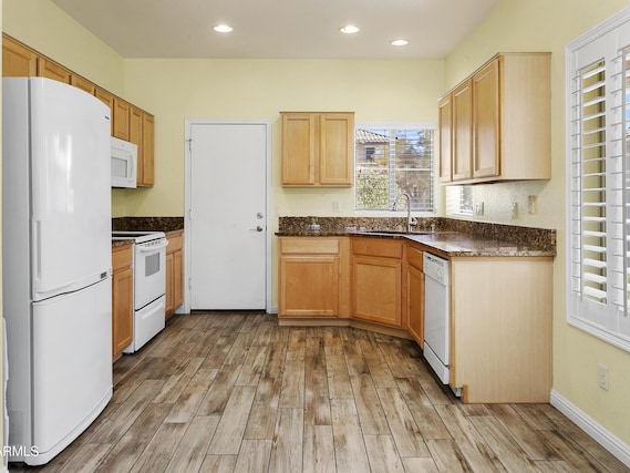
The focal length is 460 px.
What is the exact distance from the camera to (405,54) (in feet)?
15.7

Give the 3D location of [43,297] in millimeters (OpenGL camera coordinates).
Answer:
(-1220, -274, -2058)

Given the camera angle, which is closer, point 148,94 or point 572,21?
point 572,21

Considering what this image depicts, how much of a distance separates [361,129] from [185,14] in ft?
6.81

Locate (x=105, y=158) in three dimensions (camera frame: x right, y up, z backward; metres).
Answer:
(-1.17, 0.43, -2.55)

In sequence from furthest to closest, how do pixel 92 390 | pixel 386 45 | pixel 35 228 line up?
pixel 386 45 → pixel 92 390 → pixel 35 228

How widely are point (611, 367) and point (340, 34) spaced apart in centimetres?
342

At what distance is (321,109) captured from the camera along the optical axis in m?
4.95

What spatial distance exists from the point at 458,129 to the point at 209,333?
2746 millimetres

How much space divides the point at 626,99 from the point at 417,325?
2.06 meters

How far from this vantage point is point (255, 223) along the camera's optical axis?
4978 mm

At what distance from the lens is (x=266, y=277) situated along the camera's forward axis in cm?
499

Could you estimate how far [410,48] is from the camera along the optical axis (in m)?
4.59

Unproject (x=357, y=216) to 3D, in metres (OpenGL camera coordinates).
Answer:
(0.46, 0.22, -5.01)

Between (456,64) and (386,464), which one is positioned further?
(456,64)

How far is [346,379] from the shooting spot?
3079 mm

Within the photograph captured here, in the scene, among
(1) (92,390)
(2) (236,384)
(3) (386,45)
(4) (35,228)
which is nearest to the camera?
(4) (35,228)

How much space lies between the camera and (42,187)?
202cm

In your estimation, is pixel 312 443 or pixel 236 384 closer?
pixel 312 443

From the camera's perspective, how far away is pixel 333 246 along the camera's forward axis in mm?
4399

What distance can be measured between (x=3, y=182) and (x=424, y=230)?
12.6ft

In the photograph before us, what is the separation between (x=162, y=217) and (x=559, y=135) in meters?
3.88

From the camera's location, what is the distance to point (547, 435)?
2317mm
